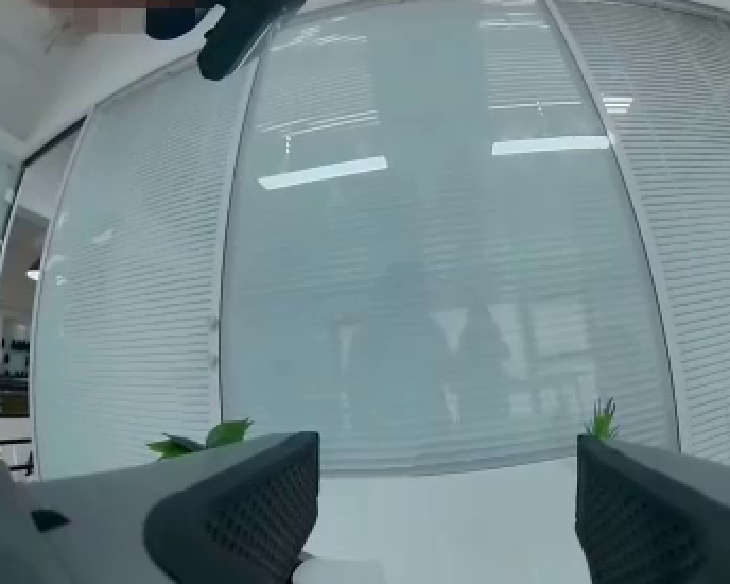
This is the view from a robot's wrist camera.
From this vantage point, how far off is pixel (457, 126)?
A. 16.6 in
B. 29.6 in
B
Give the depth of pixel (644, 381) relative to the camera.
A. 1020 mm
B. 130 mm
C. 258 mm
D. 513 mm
D
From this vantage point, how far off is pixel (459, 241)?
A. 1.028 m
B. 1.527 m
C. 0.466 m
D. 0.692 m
D
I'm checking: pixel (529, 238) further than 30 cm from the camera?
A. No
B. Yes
B
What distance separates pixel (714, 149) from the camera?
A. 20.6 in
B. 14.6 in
A
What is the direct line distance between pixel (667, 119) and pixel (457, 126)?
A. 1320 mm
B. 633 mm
B
